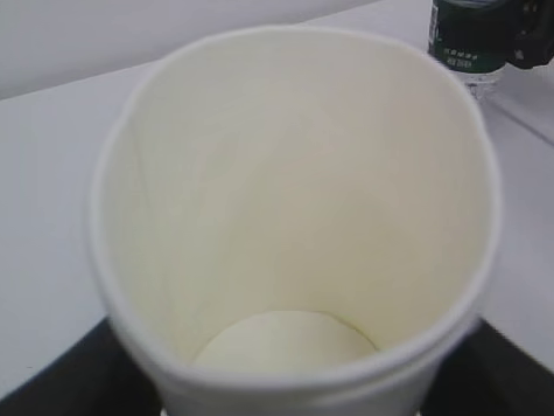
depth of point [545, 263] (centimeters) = 32.7
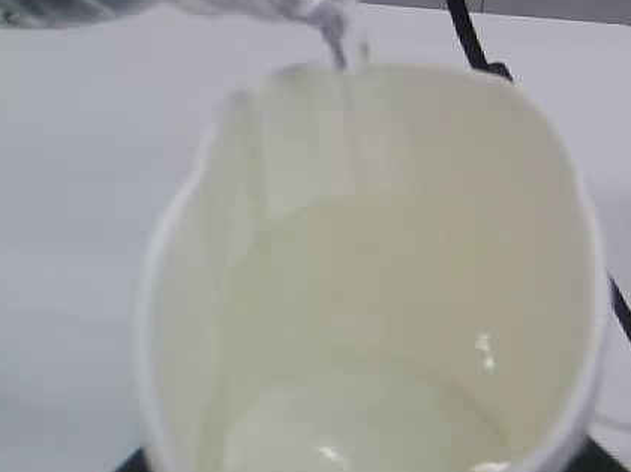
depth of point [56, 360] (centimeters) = 34.8
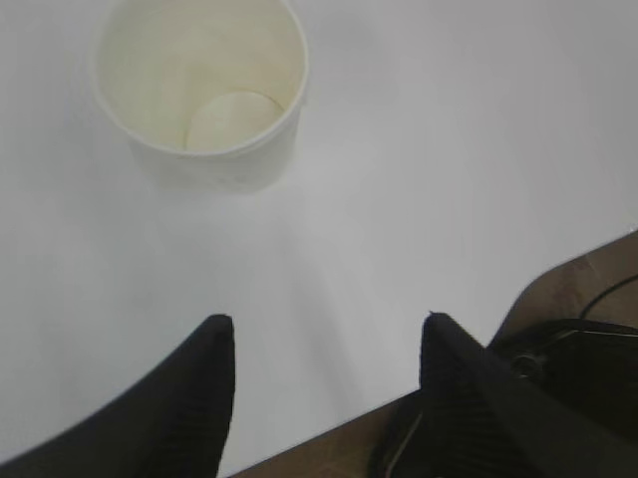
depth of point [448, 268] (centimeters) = 23.7
